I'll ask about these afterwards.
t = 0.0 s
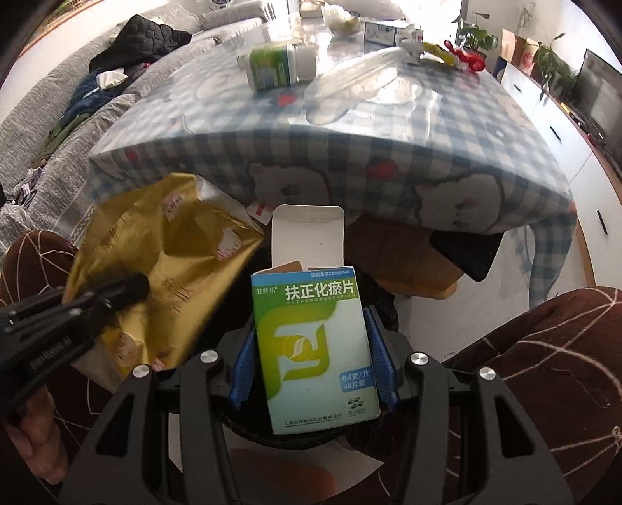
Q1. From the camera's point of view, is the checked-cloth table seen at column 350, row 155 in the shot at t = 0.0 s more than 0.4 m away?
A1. no

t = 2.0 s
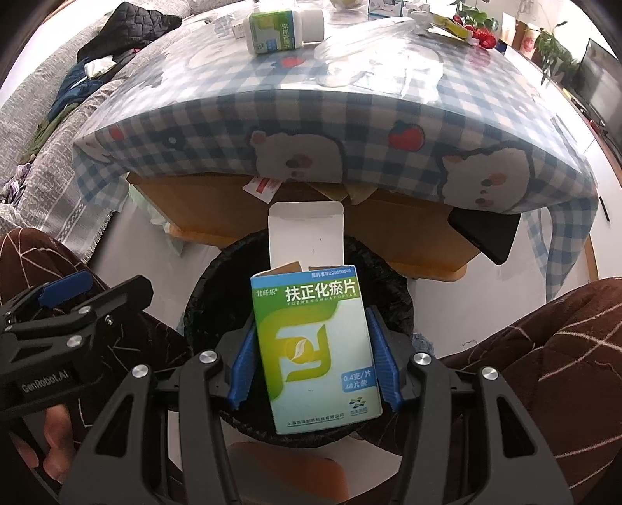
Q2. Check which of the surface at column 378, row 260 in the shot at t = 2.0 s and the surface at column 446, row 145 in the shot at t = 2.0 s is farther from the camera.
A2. surface at column 378, row 260 in the shot at t = 2.0 s

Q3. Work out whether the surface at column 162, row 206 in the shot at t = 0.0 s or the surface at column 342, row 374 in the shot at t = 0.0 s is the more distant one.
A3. surface at column 162, row 206 in the shot at t = 0.0 s

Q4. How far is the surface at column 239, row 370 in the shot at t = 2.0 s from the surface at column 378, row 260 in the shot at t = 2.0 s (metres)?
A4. 0.239

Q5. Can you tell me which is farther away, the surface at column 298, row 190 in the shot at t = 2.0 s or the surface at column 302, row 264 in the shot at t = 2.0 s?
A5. surface at column 298, row 190 in the shot at t = 2.0 s

